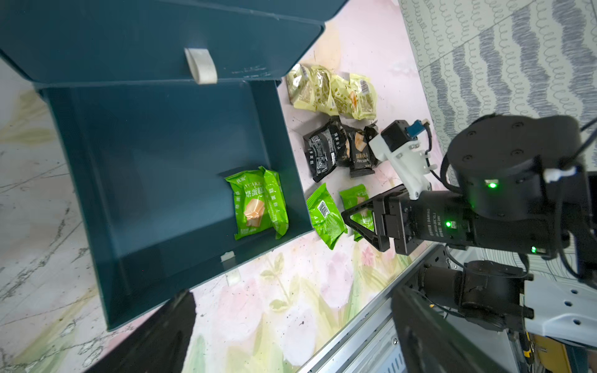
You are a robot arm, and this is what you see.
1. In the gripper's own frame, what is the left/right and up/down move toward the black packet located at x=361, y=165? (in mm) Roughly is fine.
Right: 115 mm, down: 50 mm.
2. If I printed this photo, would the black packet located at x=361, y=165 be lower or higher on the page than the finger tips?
Higher.
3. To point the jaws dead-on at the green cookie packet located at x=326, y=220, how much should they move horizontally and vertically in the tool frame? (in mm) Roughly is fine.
Right: 46 mm, down: 95 mm.
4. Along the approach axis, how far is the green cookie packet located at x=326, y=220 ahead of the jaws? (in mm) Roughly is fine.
Around 183 mm.
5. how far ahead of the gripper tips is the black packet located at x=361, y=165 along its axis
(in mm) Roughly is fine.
Around 270 mm.
